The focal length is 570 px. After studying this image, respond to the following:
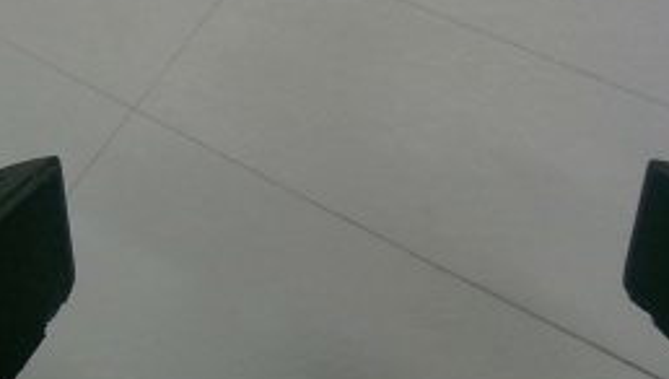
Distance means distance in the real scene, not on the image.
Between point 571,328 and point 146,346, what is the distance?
0.426 ft

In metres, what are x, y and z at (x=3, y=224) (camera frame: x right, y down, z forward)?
(-0.044, 0.005, 0.073)

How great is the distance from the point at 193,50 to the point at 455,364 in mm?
145

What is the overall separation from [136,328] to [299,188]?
2.71 inches

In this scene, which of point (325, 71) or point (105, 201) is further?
point (325, 71)

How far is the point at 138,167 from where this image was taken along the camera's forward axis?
19.5cm

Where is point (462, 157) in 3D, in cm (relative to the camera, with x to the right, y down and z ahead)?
(4.4, -1.2, 20.0)

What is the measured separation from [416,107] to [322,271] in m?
0.069

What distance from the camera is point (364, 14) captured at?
0.222m

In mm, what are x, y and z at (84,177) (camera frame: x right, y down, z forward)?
(-88, -4, 193)

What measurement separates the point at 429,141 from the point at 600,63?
74mm

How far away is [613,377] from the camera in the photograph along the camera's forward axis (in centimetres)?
17.5

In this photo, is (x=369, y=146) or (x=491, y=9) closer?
(x=369, y=146)

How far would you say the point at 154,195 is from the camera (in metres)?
0.192

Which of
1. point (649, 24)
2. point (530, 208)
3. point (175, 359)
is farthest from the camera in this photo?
point (649, 24)

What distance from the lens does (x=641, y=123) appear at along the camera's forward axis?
0.206m

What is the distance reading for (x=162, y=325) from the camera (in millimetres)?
176

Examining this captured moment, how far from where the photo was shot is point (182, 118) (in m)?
0.203

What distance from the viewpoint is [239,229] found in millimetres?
188

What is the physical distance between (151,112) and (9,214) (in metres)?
0.136

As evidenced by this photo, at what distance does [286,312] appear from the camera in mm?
179

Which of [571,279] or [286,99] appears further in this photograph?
[286,99]

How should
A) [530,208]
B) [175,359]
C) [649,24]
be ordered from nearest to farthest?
1. [175,359]
2. [530,208]
3. [649,24]
